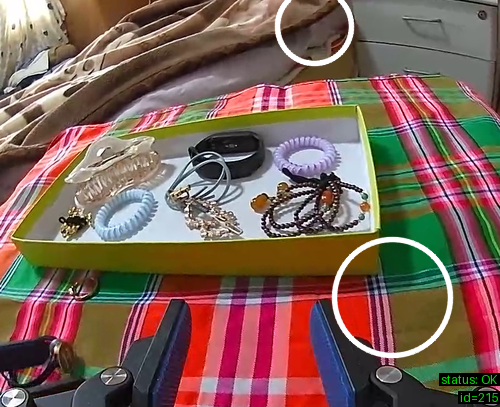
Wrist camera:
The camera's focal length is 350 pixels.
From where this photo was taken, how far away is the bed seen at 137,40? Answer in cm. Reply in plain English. It's 107.7 centimetres away.
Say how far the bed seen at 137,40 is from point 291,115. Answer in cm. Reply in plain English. About 102.3 centimetres, straight-line.
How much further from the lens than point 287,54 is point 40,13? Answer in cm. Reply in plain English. 120.3 centimetres farther.
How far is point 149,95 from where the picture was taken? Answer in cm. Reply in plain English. About 61.1 centimetres from the camera.
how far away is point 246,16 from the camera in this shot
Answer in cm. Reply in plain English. It's 101.2 centimetres away.
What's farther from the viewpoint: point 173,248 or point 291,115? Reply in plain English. I'd go with point 291,115.
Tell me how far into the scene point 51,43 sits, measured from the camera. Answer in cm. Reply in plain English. Approximately 211.3 centimetres.
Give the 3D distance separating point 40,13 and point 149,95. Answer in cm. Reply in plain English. That's roughly 227.6 centimetres.
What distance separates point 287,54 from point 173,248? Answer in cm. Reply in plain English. About 68.0 centimetres apart.
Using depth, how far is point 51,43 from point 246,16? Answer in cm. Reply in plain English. Approximately 194.7 centimetres.
